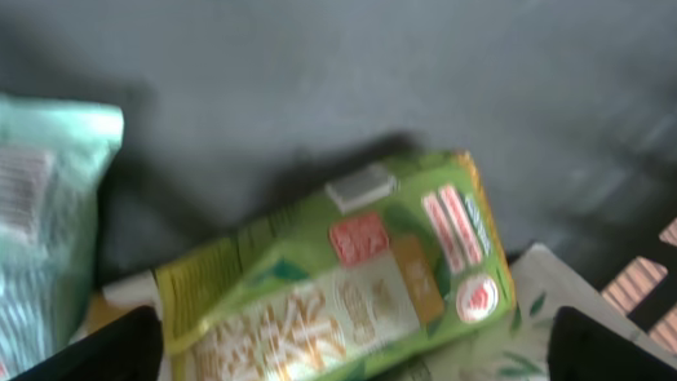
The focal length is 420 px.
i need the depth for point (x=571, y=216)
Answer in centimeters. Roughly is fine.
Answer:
17 centimeters
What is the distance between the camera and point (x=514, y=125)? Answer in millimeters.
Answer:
166 millimeters
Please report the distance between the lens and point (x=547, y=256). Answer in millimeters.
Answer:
164 millimeters
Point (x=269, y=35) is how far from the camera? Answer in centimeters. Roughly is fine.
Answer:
15 centimeters
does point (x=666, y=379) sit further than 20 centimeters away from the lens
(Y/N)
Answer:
N
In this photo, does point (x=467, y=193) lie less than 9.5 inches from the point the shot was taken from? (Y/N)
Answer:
Y
